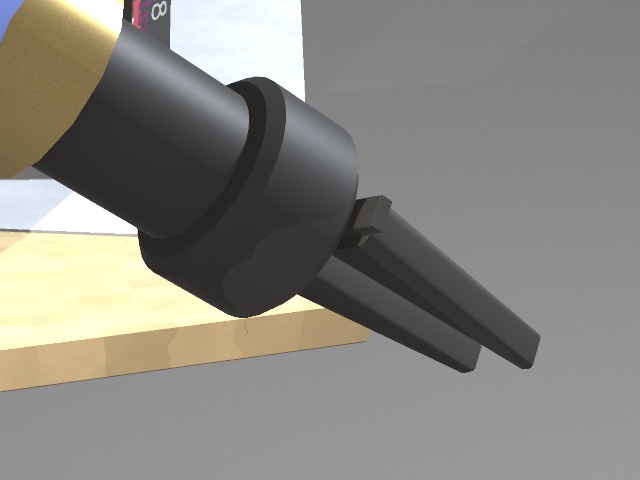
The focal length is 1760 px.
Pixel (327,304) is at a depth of 71.2 centimetres.
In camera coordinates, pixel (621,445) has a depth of 186.5 centimetres.
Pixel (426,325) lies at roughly 72.7 centimetres from the camera.
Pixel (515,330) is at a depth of 70.4 centimetres.
